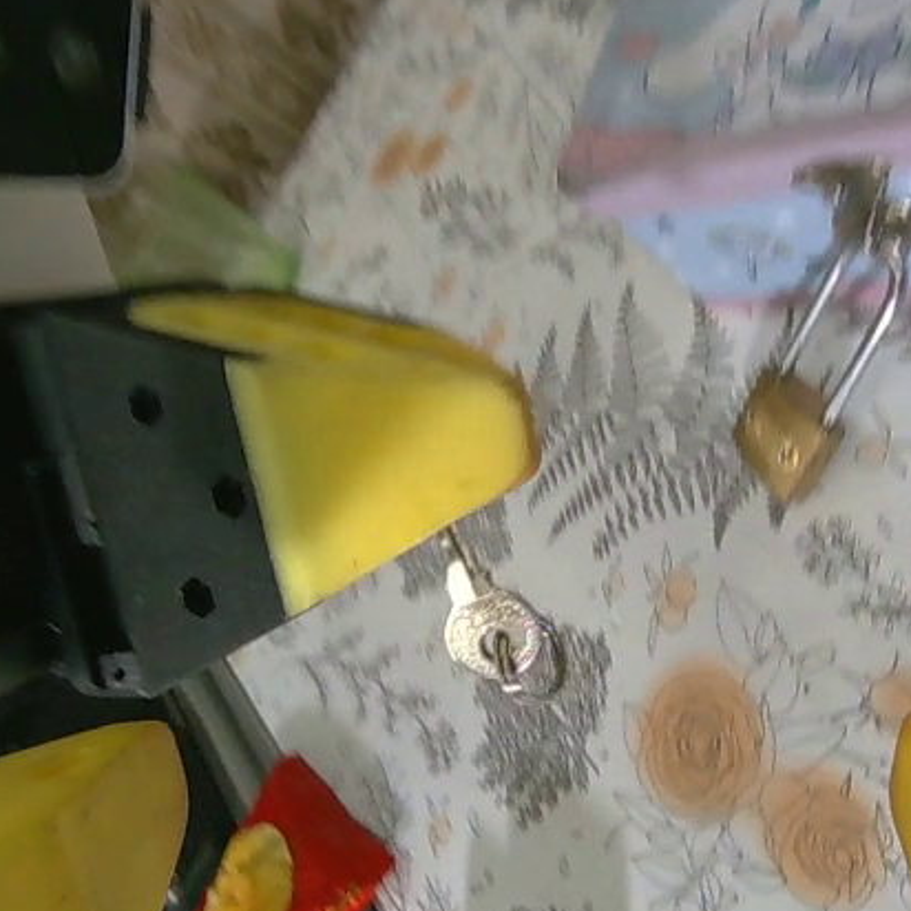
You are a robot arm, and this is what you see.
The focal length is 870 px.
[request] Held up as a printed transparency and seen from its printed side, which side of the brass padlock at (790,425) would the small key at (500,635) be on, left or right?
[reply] Left.
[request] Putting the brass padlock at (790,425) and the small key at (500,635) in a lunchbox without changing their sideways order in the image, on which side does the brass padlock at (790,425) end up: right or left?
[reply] Right.
